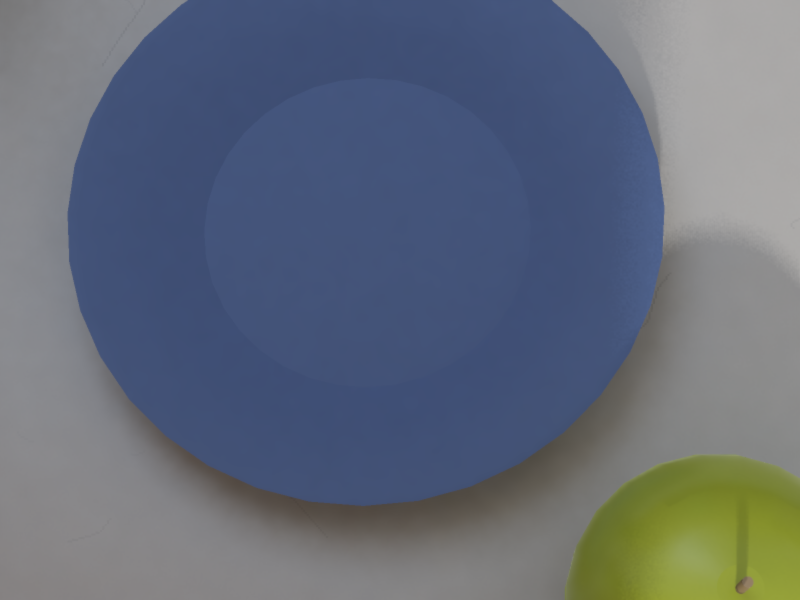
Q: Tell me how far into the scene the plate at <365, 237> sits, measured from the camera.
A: 50.5 cm.
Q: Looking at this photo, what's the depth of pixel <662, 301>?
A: 50.1 cm.
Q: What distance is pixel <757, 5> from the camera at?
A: 52.7 cm.
